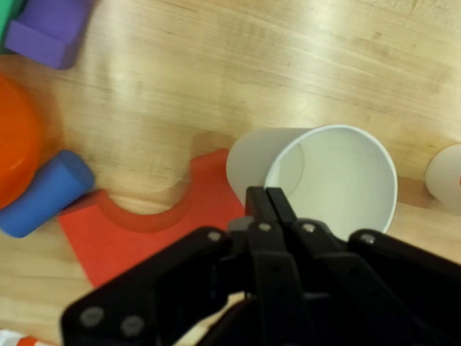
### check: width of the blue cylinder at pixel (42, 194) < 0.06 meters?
Yes.

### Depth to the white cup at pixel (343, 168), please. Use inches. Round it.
About 9 inches.

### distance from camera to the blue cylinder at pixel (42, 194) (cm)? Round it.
About 27 centimeters.

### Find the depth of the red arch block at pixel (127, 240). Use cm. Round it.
About 29 centimeters.

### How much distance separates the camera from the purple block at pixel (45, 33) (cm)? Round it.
About 24 centimeters.

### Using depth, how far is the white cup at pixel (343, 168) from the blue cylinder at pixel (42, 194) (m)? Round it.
About 0.22 meters.

